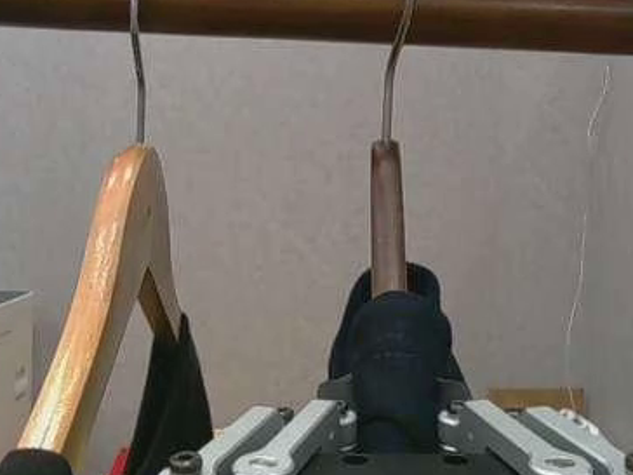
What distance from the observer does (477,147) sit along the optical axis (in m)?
1.262

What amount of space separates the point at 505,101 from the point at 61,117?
31.62 inches

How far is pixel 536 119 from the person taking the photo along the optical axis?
126.5cm

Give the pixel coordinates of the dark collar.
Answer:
(393, 340)

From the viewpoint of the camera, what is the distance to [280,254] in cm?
123.9

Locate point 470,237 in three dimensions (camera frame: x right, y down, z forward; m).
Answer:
(0.290, 0.000, 1.269)

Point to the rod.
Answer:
(331, 9)

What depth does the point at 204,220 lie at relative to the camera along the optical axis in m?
1.235

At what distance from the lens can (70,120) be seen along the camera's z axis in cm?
122.1

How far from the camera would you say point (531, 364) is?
1.287 metres

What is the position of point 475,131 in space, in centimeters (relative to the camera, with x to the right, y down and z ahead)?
(29.9, -19.9, 126.1)

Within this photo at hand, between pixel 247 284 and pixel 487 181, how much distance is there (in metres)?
0.484

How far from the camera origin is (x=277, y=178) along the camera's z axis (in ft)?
4.056

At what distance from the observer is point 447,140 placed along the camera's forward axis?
125.9 cm

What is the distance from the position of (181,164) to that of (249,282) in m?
0.243

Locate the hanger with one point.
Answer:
(390, 213)

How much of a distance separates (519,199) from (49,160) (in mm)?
857
